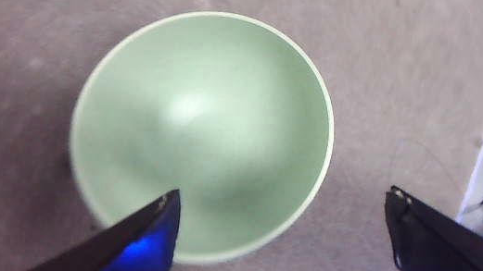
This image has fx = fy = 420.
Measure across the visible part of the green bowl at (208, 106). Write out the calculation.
Physical size ≈ 15.4 cm
Edge pixels: (90, 76), (316, 191)
Size in the image = sqrt((316 - 90)^2 + (191 - 76)^2) = 254 px
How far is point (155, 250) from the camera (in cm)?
8.7
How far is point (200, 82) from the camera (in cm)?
32.7
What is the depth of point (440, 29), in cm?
42.1
